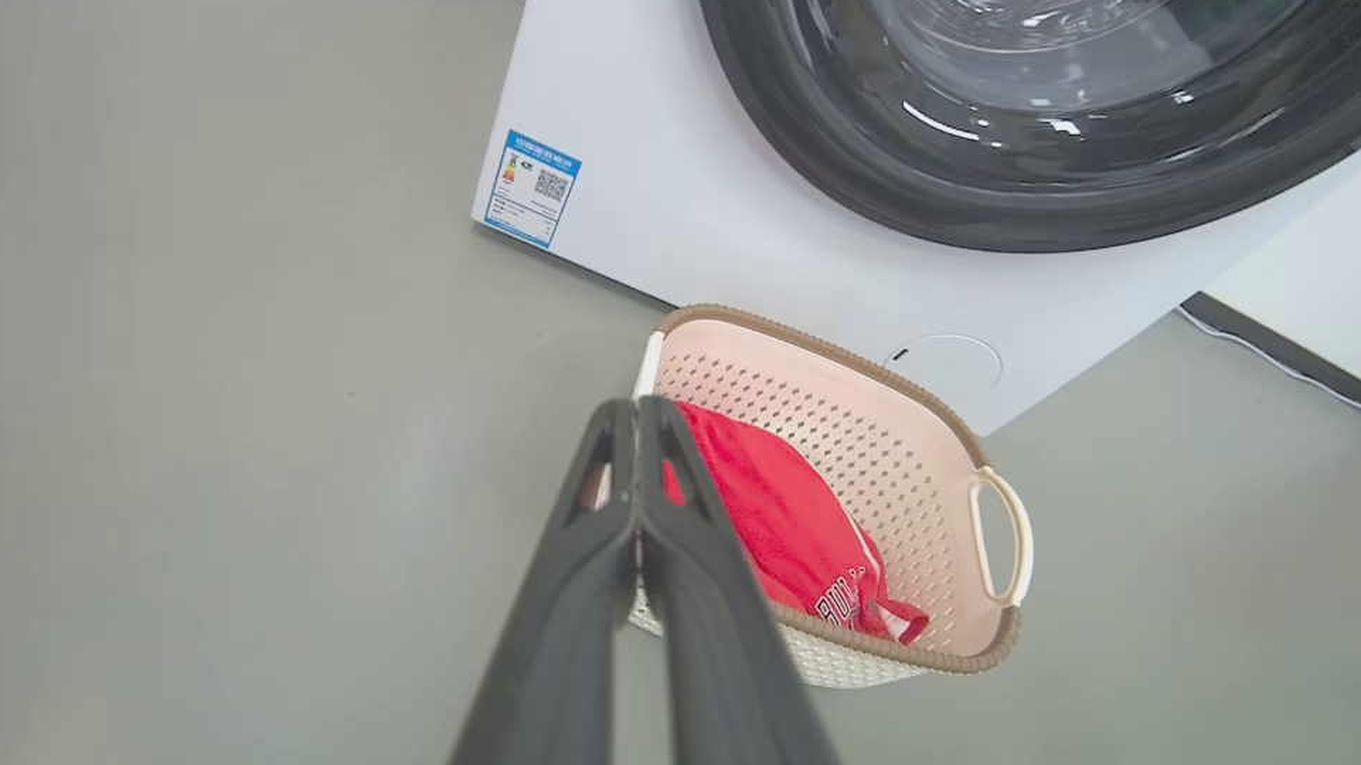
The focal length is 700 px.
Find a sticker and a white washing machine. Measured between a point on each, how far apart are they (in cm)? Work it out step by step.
Sticker: at (533, 182), depth ≈ 65.4 cm
White washing machine: at (949, 71), depth ≈ 50.8 cm
Gap in the image plane ≈ 33.5 cm
Depth gap = 65.4 − 50.8 = 14.6 cm
Total distance = √(gap in the image plane² + depth gap²) = √(33.5² + 14.6²) = 36.5 cm
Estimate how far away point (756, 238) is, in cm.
64.8
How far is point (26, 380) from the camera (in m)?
0.475
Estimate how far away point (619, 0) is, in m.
0.512
